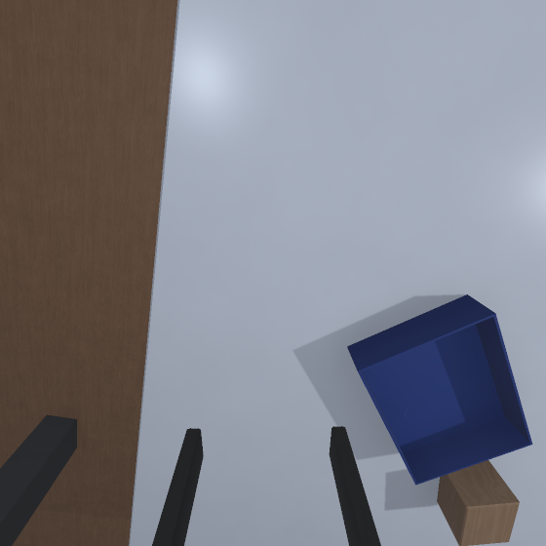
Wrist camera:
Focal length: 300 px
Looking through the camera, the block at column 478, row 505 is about 30.7 cm away.
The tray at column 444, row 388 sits 30.9 cm from the camera.
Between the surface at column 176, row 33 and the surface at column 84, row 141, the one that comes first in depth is the surface at column 176, row 33.
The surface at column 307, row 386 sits 30.9 cm from the camera.
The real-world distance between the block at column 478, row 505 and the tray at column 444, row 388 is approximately 12.4 cm.
